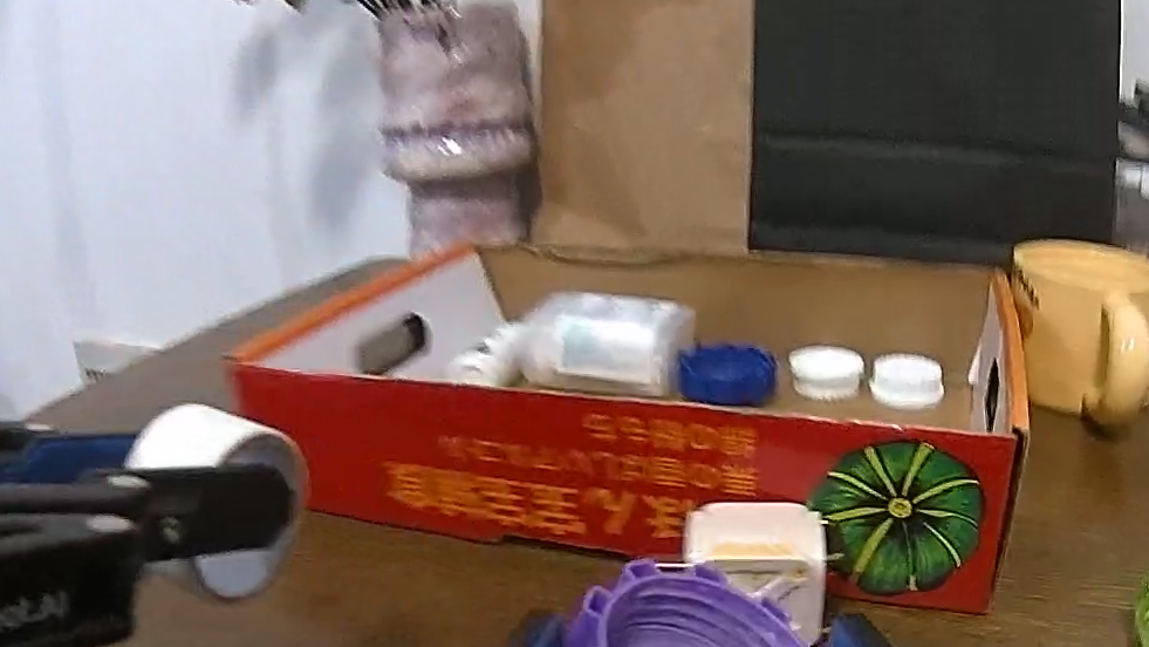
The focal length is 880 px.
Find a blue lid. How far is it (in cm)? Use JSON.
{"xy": [726, 372], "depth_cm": 45.9}
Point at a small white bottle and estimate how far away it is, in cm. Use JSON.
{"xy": [488, 358], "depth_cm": 47.0}
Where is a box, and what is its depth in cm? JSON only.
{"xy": [627, 478], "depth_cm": 31.0}
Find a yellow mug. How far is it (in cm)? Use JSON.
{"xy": [1089, 336], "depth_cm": 43.1}
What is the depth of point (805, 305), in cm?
49.7
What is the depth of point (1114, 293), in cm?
41.6
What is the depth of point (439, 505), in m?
0.343
